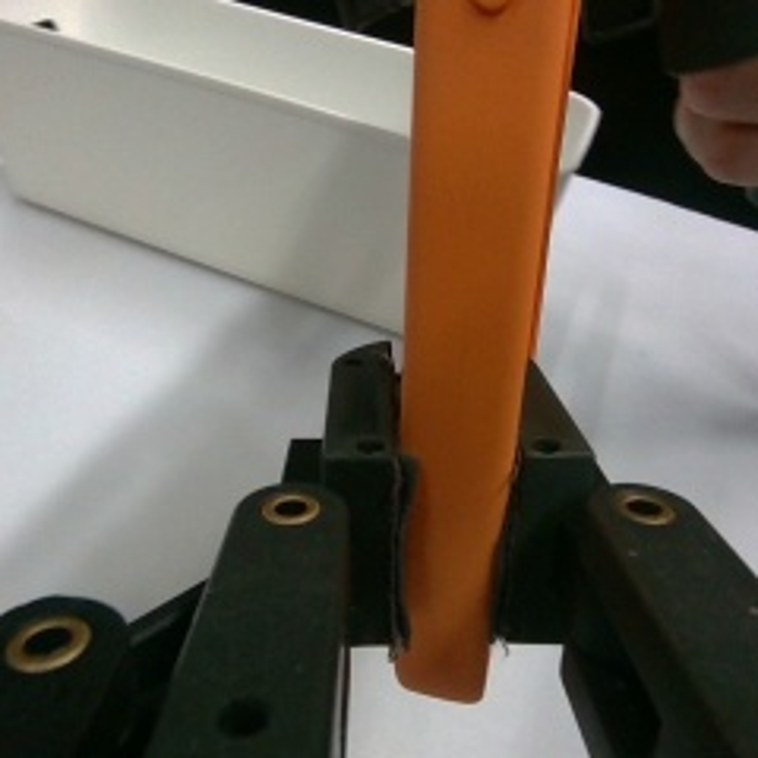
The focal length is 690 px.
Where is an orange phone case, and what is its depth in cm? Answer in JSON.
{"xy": [491, 42], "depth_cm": 6.3}
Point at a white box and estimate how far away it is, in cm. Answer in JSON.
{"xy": [203, 118], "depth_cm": 27.5}
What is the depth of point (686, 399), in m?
0.31
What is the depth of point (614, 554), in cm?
6.7
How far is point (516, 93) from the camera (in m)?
0.07
